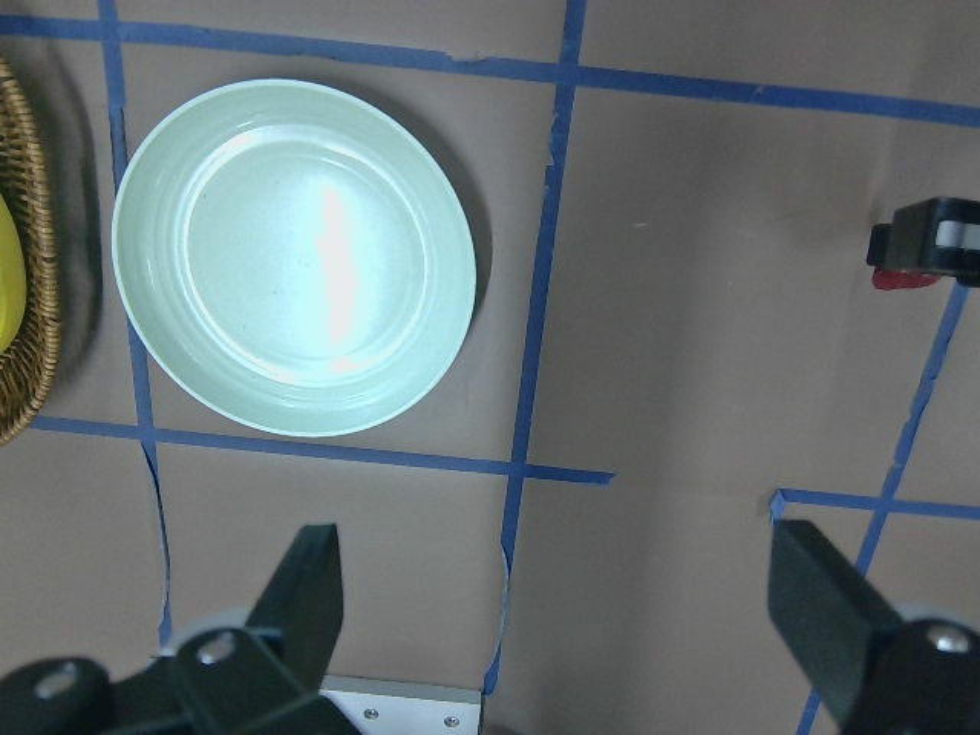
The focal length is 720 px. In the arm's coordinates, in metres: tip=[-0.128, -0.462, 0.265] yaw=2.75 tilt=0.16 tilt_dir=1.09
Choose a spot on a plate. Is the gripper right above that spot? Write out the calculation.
Plate: pixel (294, 264)
Where the gripper would land: (537, 267)
Error right in the picture ≈ -0.136 m
Error up in the picture ≈ 0.005 m
Picture right, in the arm's axes = (cos(yaw), sin(yaw)) = (cos(2.75), sin(2.75)) = (-0.924, 0.382)
Picture up, in the arm's axes = (-sin(yaw), cos(yaw)) = (-0.382, -0.924)
Move = error right × picture right + error up × picture up = -0.136 × (-0.924, 0.382) + 0.005 × (-0.382, -0.924) = (0.124, -0.057) m
Goal = tip + move = (-0.128, -0.462) + (0.124, -0.057) = (-0.004, -0.519) m
Length of the move = √(0.124² + (-0.057)²) = 0.136 m
Lined up (within 0.02 m)? 0.136 ≥ 0.02, so no
